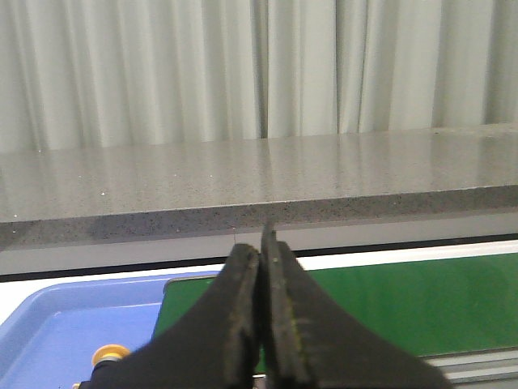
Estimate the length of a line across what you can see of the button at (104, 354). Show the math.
True size ≈ 3.3 cm
Edges: (92, 358), (126, 348)
Apparent size = √((126 - 92)² + (358 - 348)²) = 35 px
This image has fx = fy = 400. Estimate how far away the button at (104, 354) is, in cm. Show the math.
Distance = focal length · true size / apparent size = 400 · 3.3 / 35 = 37.7 cm
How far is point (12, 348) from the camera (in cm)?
42.4
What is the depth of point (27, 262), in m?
0.604
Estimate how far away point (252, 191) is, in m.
0.665
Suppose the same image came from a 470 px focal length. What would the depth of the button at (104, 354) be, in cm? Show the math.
Distance = focal length · true size / apparent size = 470 · 3.3 / 35 = 44.3 cm
